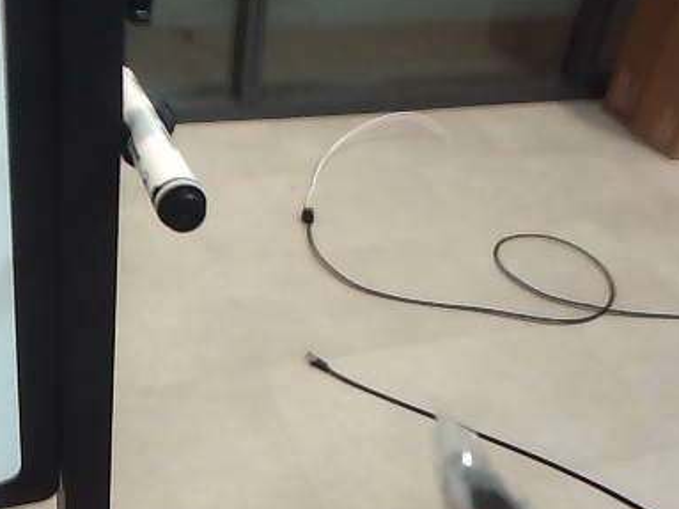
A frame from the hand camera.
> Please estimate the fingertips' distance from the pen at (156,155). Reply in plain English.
The distance separating the pen at (156,155) from the fingertips is 16.1 centimeters.
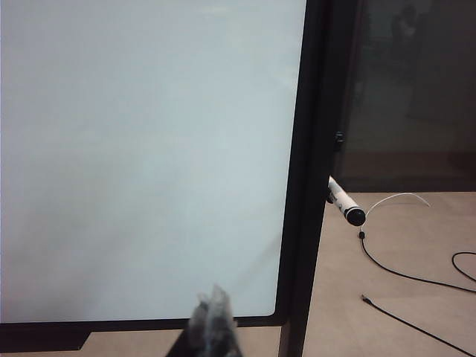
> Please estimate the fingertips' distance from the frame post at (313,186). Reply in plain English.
The distance separating the frame post at (313,186) from the fingertips is 23.4 centimeters.
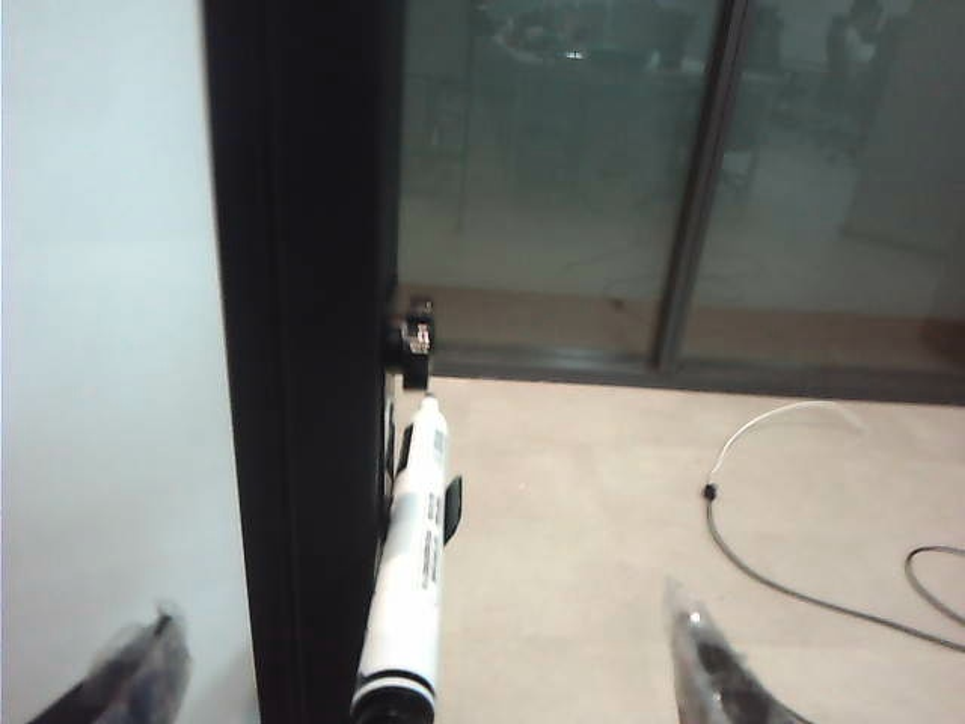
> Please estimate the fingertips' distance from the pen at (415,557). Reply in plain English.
The distance separating the pen at (415,557) from the fingertips is 6.1 centimeters.
